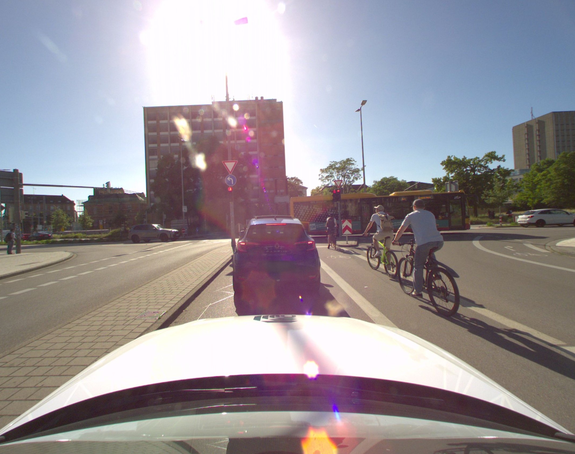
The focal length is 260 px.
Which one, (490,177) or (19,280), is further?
(490,177)

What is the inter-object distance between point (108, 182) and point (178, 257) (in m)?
21.4

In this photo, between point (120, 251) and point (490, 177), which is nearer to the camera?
point (120, 251)

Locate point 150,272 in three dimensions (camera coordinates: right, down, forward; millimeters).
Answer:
(-4234, 1367, 7762)

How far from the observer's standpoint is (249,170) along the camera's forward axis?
55.3 meters

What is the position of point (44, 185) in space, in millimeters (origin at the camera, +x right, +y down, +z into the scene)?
(-19844, -3339, 19676)

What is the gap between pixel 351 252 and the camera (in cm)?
1127

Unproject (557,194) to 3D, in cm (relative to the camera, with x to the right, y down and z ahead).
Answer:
(4793, -588, 4950)

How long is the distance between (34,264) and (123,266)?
5.27 meters

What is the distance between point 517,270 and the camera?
24.3ft

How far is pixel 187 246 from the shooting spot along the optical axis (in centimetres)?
1667

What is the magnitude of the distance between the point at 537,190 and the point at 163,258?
203 feet

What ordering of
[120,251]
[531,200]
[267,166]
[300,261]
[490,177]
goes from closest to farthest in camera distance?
1. [300,261]
2. [120,251]
3. [490,177]
4. [531,200]
5. [267,166]

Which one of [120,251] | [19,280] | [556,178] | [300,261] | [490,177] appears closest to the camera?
[300,261]

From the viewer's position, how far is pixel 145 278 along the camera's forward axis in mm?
6892

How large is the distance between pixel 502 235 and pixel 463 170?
4000 cm

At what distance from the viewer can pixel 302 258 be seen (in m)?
5.03

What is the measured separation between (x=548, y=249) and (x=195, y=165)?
50.2 meters

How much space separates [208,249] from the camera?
44.9ft

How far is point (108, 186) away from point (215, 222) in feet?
85.4

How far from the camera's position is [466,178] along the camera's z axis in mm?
45342

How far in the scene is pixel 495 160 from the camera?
151ft

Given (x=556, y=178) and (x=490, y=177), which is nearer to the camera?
(x=490, y=177)
